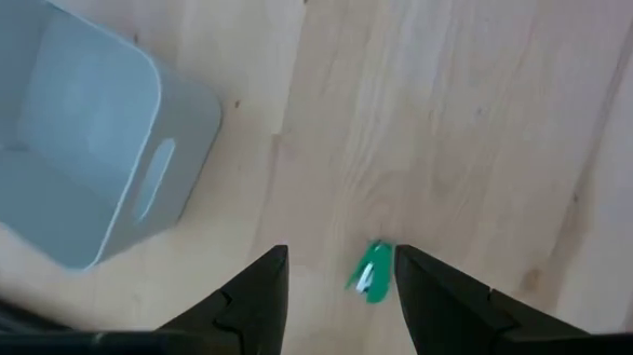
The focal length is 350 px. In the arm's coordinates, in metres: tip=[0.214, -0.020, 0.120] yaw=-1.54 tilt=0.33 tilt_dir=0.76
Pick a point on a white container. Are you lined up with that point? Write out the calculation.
White container: pixel (88, 127)
Spot straight below the gripper: (367, 204)
Error right in the image ≈ -0.224 m
Error up in the image ≈ 0.056 m
Image right, in the arm's axes = (cos(yaw), sin(yaw)) = (cos(-1.54), sin(-1.54)) = (0.031, -1.000)
Image up, in the arm's axes = (-sin(yaw), cos(yaw)) = (1.000, 0.031)
Move = error right × image right + error up × image up = -0.224 × (0.031, -1.000) + 0.056 × (1.000, 0.031) = (0.049, 0.226) m
Goal = tip + move = (0.214, -0.020) + (0.049, 0.226) = (0.263, 0.206) m
Length of the move = √(0.049² + 0.226²) = 0.231 m
Lined up (within 0.02 m)? 0.231 ≥ 0.02, so no
